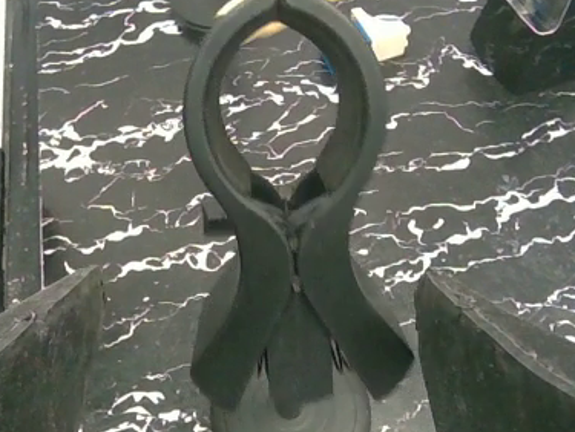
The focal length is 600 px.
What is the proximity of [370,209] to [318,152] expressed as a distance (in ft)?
0.241

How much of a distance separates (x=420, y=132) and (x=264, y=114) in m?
0.145

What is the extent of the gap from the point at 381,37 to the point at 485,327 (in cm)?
51.0

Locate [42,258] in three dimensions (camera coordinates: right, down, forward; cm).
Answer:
(-20.3, 3.5, 49.0)

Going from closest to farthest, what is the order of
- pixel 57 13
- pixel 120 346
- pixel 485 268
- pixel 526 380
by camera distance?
pixel 526 380 → pixel 120 346 → pixel 485 268 → pixel 57 13

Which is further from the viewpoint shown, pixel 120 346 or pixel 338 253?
pixel 120 346

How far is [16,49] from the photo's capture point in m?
0.629

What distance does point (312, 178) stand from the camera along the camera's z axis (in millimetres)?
143

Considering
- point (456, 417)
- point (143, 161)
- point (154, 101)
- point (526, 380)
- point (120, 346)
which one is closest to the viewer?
point (526, 380)

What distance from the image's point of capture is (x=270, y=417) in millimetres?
420

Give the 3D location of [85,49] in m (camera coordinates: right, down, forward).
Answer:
(-0.213, -0.175, 0.619)

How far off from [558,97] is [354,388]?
343 mm

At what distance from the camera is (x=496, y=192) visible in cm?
51.6

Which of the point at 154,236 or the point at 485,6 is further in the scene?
the point at 485,6

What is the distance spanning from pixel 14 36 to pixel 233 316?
61.9 cm

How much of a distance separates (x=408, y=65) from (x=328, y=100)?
9.2cm

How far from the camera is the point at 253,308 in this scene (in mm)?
139

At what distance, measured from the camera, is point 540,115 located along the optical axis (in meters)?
0.559

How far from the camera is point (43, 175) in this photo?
0.534m

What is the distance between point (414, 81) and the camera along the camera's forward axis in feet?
1.915

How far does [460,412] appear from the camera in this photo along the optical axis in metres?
0.117

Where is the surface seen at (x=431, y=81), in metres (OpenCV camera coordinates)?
(0.139, -0.130, 0.583)

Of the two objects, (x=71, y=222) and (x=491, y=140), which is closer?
(x=71, y=222)
